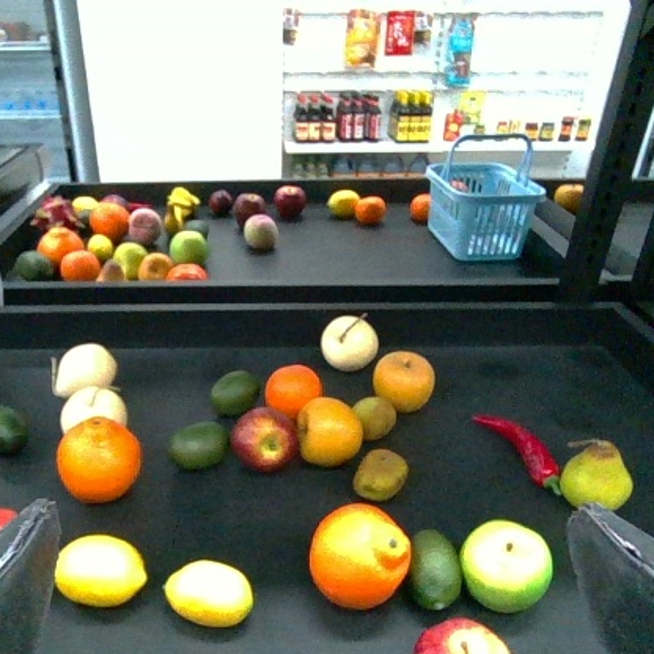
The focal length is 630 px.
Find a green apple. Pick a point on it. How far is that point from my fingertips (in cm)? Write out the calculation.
Where the fingertips would meet: pixel (307, 525), depth ~ 10.0 cm
Green apple: pixel (507, 566), depth ~ 57.7 cm
Ahead = object depth - fingertip depth = 57.7 - 10.0 = 47.7 cm
Right of the fingertips ~ 22.2 cm
Down from the fingertips ~ 14.6 cm
Distance = sqrt(ahead**2 + right**2 + down**2) = sqrt(47.7**2 + 22.2**2 + 14.6**2) = 54.6 cm
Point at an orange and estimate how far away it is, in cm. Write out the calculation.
Location: (360, 551)
Opposite edges: (321, 520), (394, 593)
Span in pixels = sqrt((394 - 321)**2 + (593 - 520)**2) = 103 px
Real span ~ 9.3 cm
Depth = focal length * real span / span in pixels = 630 * 9.3 / 103 = 56.9 cm
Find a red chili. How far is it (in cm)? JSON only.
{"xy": [535, 455], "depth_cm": 77.0}
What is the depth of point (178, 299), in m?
1.115
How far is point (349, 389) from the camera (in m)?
0.940
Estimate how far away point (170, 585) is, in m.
0.593
